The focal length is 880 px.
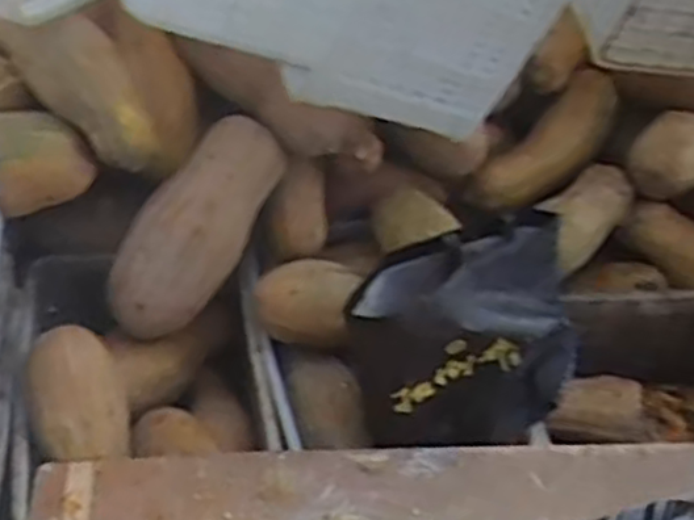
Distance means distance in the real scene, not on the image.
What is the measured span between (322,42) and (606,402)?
796 mm

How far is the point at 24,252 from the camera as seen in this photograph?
154.5 centimetres

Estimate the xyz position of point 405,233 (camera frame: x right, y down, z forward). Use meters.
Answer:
(0.091, -0.042, 1.373)

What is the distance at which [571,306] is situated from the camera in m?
1.501

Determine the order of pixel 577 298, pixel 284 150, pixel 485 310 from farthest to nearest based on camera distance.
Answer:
pixel 577 298 > pixel 284 150 > pixel 485 310

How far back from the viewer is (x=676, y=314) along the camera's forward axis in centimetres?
149.0

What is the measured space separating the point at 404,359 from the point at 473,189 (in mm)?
364

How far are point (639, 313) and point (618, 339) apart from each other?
0.201ft

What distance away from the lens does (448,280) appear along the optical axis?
1151 millimetres

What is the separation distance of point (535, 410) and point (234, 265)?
0.497m

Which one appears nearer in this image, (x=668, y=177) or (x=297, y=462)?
(x=297, y=462)

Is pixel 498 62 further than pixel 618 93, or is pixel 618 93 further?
pixel 618 93

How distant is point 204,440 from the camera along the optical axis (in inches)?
51.70

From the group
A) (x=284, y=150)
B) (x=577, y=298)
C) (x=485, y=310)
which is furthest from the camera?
(x=577, y=298)

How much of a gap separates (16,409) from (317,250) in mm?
521

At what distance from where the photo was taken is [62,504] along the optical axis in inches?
45.57

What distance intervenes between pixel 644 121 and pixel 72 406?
1.027 m

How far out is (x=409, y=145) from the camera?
1.363m

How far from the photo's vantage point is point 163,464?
1.224 metres

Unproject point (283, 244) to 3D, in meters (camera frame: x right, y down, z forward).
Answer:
(-0.102, -0.024, 1.396)

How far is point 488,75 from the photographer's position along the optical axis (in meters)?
1.261

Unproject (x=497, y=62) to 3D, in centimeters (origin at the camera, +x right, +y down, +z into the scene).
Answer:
(21.1, -27.8, 124.7)
